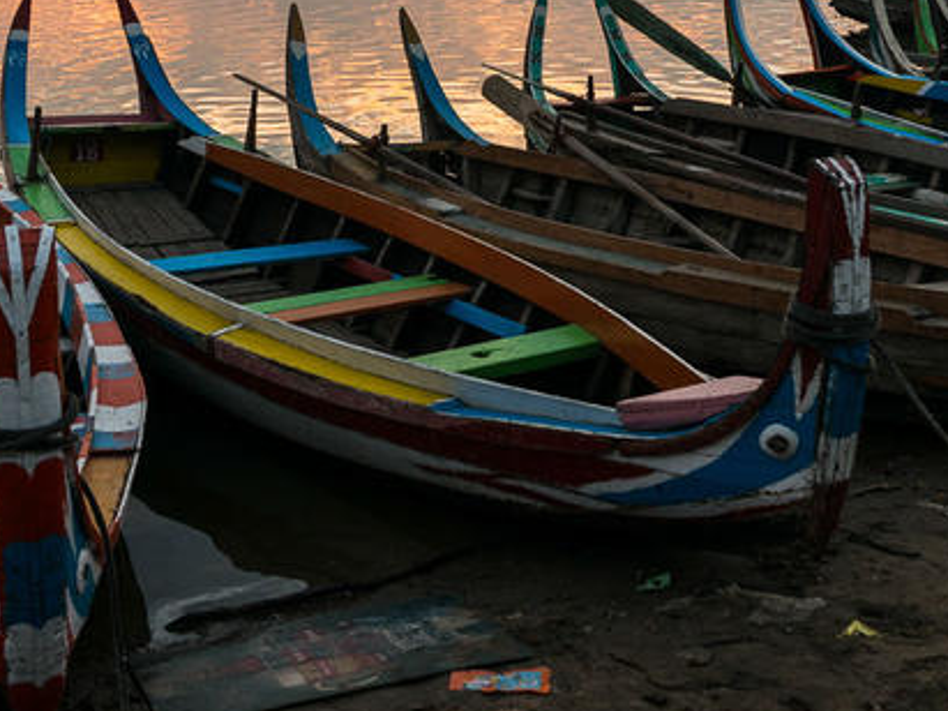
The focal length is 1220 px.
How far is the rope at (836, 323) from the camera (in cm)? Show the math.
Edge pixels: (787, 322), (875, 326)
True size: about 35.2 cm
Size in pixels = sqrt((875 - 787)^2 + (326 - 322)^2) = 88 px
Depth = focal length * true size / size in pixels = 1220 * 35.2 / 88 = 488.0 cm
